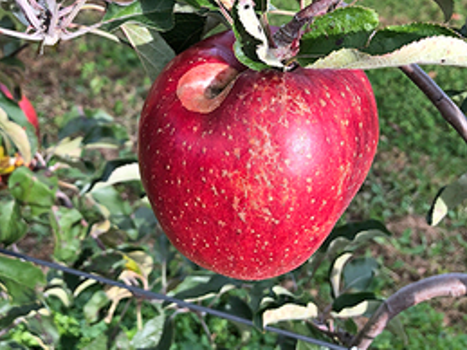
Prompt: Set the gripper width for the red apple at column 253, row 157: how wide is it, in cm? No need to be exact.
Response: 8 centimetres

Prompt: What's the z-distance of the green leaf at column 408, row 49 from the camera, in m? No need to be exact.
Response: 0.33 metres

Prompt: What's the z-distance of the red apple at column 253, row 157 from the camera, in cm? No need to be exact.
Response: 37 centimetres

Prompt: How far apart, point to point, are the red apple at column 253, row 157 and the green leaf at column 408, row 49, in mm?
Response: 69 millimetres

